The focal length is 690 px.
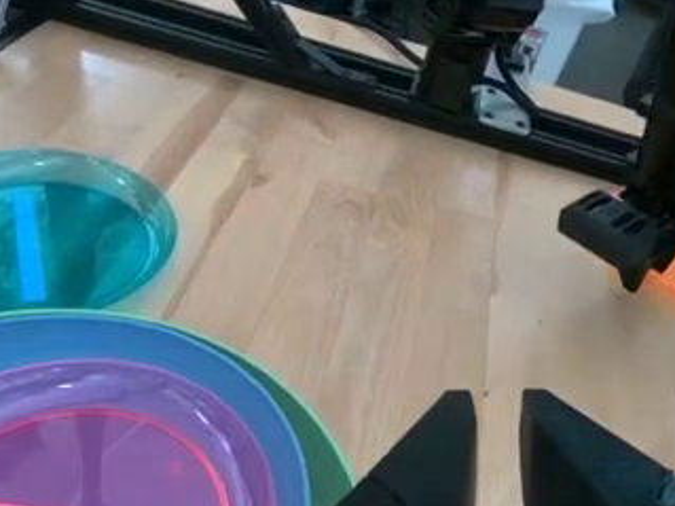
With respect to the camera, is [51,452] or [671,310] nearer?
[51,452]

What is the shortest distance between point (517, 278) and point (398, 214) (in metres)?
0.097

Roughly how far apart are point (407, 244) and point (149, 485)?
0.788ft

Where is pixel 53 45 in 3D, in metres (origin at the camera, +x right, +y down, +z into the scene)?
(-0.222, -0.164, 0.585)

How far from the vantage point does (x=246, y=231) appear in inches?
17.76

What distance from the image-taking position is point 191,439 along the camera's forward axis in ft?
1.029

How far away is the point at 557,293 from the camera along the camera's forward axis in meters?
0.458

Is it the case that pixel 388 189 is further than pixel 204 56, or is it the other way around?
pixel 204 56

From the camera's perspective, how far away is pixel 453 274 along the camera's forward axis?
455 mm

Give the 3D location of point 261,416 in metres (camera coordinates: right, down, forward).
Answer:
(-0.032, 0.070, 0.297)

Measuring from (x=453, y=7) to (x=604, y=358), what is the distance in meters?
0.310

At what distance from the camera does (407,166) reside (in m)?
0.545

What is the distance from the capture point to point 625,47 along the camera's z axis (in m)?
3.009

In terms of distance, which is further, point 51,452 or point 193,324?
point 193,324

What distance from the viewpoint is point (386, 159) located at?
21.55 inches

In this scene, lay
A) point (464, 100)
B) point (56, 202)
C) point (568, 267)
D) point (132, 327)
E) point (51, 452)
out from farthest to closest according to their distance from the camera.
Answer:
point (464, 100)
point (568, 267)
point (56, 202)
point (132, 327)
point (51, 452)

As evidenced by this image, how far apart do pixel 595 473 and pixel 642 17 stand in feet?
12.396

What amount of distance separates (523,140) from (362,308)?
26.0cm

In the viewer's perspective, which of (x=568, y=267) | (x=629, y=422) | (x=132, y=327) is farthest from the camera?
(x=568, y=267)

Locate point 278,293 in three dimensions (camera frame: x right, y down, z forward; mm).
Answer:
(-34, 24, 413)

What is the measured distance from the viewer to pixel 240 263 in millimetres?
427

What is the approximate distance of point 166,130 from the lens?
20.59 inches

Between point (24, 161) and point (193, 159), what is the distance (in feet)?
0.343
